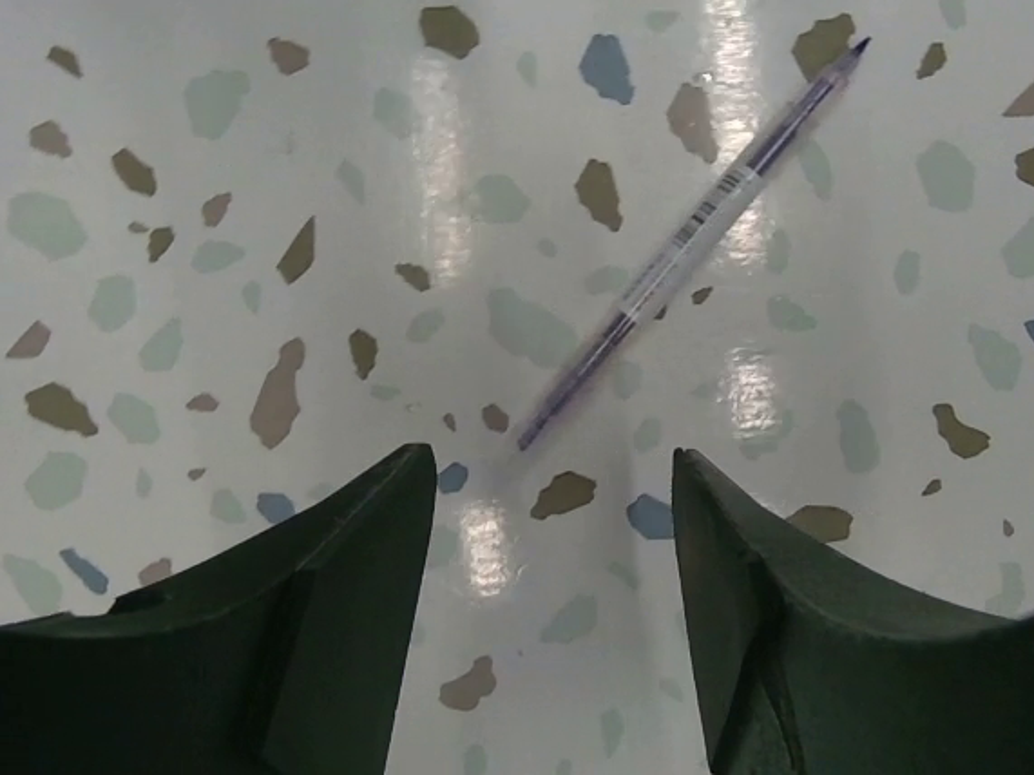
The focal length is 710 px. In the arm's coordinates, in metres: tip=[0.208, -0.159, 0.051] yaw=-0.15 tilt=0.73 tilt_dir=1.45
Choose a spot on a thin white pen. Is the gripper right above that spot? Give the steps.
Thin white pen: at (690, 245)
Where the gripper would land: (564, 417)
Offset right in the picture ≈ 0.033 m
Offset up in the picture ≈ 0.047 m
Picture right, in the arm's axes = (cos(yaw), sin(yaw)) = (cos(-0.15), sin(-0.15)) = (0.989, -0.149)
Picture up, in the arm's axes = (-sin(yaw), cos(yaw)) = (0.149, 0.989)
Move = offset right × picture right + offset up × picture up = 0.033 × (0.989, -0.149) + 0.047 × (0.149, 0.989) = (0.040, 0.042) m
Target = tip + move = (0.208, -0.159) + (0.040, 0.042) = (0.248, -0.117) m
Length of the move = √(0.040² + 0.042²) = 0.058 m
Lined up (within 0.02 m)? 0.058 ≥ 0.02, so no
